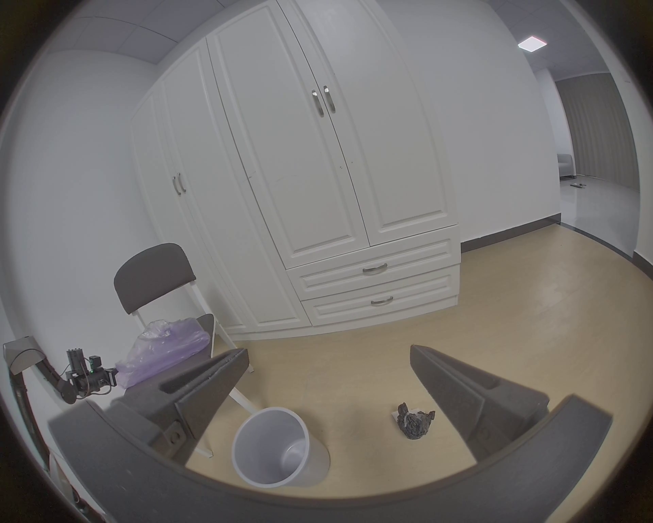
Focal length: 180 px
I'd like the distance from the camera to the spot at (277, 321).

0.977 m.

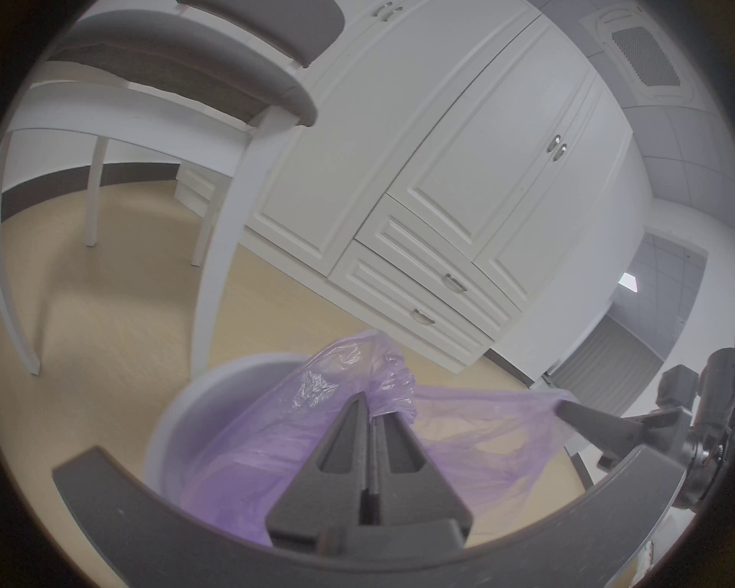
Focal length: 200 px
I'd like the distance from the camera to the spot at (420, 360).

0.832 m.

